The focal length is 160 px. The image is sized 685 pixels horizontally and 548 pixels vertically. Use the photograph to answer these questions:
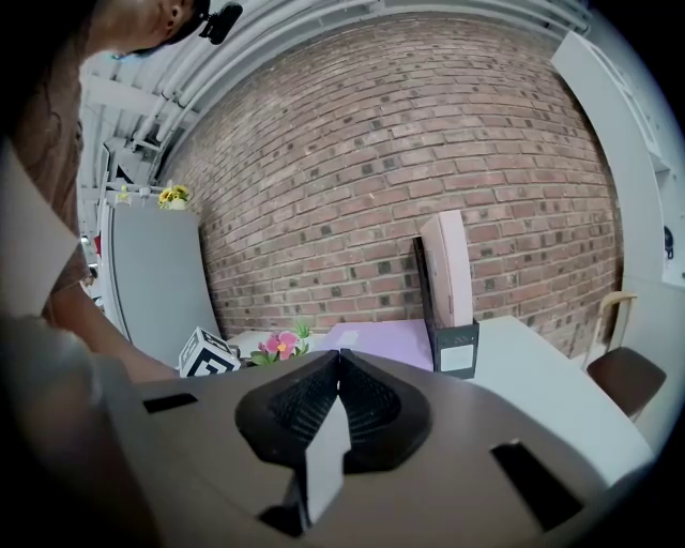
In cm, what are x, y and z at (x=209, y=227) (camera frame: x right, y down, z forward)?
(-84.6, -28.6, 82.8)

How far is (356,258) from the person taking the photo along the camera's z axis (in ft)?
1.877

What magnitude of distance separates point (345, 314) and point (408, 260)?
0.308 metres

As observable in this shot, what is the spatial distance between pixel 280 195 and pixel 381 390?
2.449 ft

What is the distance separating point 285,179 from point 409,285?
0.656m

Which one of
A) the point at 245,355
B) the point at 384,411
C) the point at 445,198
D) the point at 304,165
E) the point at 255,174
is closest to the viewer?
the point at 384,411

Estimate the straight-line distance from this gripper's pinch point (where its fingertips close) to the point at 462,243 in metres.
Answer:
0.265

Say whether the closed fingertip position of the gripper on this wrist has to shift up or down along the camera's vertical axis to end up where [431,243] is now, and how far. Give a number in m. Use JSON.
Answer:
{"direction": "up", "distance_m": 0.119}

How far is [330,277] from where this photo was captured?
615 mm

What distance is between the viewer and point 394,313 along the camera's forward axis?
0.557 metres

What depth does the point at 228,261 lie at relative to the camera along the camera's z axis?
2.616ft

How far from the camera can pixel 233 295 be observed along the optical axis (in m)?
0.821

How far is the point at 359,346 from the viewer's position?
1.400 ft

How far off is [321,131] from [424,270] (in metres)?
0.667

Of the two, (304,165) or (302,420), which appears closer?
(302,420)

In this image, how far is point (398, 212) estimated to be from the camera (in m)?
0.505

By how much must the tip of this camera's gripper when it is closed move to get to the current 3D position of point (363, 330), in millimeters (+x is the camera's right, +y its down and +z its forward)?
(73, 139, 415)

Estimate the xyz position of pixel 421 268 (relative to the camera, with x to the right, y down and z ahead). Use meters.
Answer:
(0.230, -0.014, 0.453)

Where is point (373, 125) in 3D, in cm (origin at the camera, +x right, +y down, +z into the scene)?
(10.9, -54.9, 47.6)

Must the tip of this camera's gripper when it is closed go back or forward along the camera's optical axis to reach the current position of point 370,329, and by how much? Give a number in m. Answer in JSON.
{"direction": "forward", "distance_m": 0.410}

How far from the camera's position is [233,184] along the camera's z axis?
71.8 centimetres

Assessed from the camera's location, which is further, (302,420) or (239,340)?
(239,340)

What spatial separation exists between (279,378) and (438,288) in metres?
0.369

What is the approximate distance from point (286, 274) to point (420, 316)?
0.558m

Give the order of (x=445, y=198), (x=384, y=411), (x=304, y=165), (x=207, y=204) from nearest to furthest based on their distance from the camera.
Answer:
(x=384, y=411) < (x=445, y=198) < (x=304, y=165) < (x=207, y=204)

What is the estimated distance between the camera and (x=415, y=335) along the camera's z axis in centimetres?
41.1
